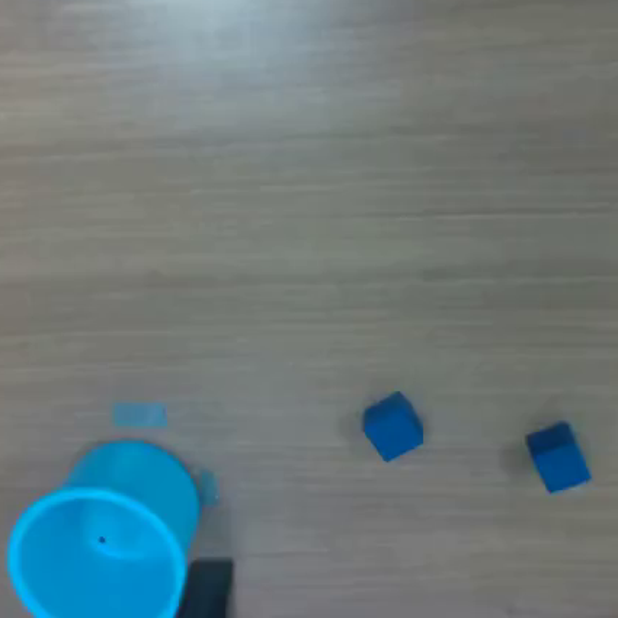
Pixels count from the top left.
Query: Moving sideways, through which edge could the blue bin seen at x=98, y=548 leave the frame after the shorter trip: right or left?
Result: left
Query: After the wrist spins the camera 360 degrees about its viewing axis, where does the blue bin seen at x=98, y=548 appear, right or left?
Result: left
